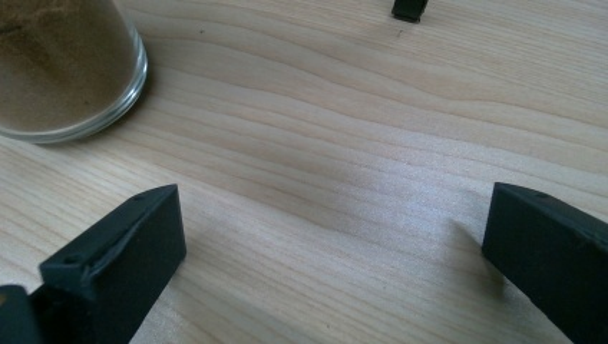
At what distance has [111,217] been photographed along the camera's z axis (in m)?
0.071

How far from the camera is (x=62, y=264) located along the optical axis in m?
0.055

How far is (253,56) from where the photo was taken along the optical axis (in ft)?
0.577

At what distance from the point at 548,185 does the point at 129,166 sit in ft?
0.633

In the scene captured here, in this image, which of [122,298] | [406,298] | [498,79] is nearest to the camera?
[122,298]

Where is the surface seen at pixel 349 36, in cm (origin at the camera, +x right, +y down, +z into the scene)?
(2.7, -8.0, 18.4)

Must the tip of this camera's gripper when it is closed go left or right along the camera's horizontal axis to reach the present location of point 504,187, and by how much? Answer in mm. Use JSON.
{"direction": "right", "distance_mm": 50}

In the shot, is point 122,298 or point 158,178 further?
point 158,178

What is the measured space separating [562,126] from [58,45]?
22.9cm

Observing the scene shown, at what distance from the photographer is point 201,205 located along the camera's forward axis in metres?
0.134

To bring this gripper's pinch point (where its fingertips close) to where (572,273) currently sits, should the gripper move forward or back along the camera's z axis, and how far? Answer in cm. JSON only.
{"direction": "back", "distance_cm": 4.2}

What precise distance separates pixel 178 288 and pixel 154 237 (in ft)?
0.176

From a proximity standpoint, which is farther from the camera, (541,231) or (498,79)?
(498,79)

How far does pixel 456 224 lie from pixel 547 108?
89mm

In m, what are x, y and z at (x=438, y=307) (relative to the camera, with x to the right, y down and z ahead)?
(0.051, 0.052, 0.118)

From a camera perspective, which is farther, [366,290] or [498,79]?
[498,79]

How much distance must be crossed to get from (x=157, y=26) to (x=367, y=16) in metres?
0.129

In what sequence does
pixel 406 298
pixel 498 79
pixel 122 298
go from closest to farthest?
pixel 122 298
pixel 406 298
pixel 498 79

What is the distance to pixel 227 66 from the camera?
172 millimetres

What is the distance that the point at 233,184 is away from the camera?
139 millimetres

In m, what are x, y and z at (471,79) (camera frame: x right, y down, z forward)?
(0.092, -0.051, 0.171)

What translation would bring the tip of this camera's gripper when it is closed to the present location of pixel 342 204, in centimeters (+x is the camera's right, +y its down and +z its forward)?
(0.8, 0.7, 2.3)

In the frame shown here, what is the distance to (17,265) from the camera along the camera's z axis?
0.404 feet

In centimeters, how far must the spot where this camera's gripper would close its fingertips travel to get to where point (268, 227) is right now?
3.4

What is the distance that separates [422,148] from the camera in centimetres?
14.9

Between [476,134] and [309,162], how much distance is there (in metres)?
0.085

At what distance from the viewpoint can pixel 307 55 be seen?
17.7 cm
